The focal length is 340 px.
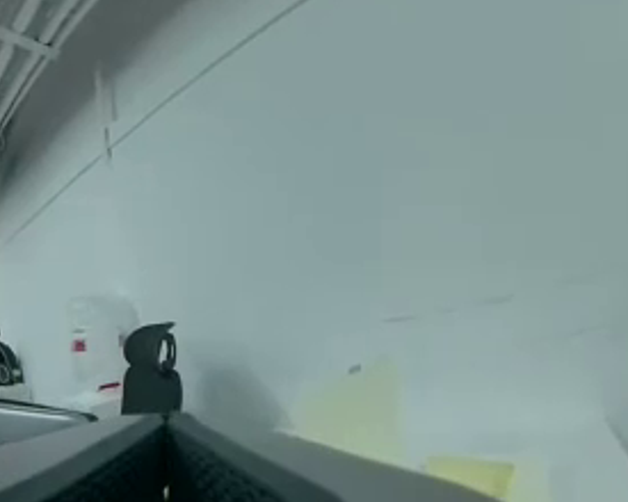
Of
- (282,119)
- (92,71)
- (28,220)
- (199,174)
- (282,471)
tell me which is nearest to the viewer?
(282,471)

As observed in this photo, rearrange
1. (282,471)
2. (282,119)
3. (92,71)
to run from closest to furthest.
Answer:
(282,471)
(282,119)
(92,71)

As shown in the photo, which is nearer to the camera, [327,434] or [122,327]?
[327,434]

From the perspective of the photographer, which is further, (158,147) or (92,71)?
(92,71)

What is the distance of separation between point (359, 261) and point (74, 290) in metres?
1.709

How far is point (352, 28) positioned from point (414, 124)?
0.387 meters

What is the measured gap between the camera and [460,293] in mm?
900

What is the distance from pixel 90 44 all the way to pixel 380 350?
252.6 centimetres

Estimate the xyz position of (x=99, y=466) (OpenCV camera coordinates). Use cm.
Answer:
(-4.6, 5.2, 6.1)

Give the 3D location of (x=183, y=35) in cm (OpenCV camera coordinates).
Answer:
(-53.4, -102.6, 138.3)

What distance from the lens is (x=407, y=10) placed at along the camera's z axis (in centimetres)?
96.7

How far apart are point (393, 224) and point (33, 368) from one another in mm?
2757

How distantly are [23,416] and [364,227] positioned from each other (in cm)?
94.7

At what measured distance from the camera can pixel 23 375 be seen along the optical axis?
207.7cm

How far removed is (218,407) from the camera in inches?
47.15

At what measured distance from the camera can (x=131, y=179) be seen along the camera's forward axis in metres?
1.506

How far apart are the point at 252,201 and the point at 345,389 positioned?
671mm

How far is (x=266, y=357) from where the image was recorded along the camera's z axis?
112.6 centimetres

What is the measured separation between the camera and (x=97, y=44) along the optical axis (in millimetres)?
1774

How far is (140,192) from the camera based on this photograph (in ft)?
4.827

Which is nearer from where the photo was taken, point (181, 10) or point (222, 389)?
point (222, 389)

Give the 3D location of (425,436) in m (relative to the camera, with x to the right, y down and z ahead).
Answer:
(0.319, 0.477, 0.898)

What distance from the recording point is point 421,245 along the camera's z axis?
0.947 meters
